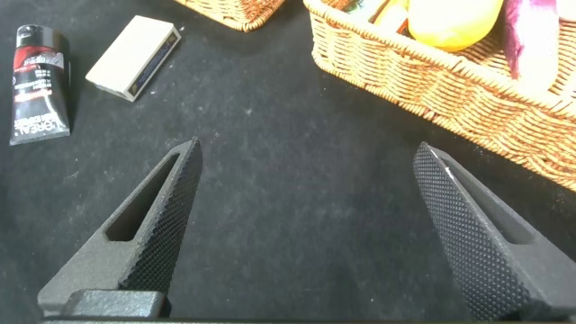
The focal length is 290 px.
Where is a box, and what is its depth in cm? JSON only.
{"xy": [124, 68], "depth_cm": 30.5}
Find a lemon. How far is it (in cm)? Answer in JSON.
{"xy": [451, 23], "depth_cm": 21.7}
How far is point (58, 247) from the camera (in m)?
0.258
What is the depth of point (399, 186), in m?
0.220
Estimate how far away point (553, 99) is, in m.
0.155
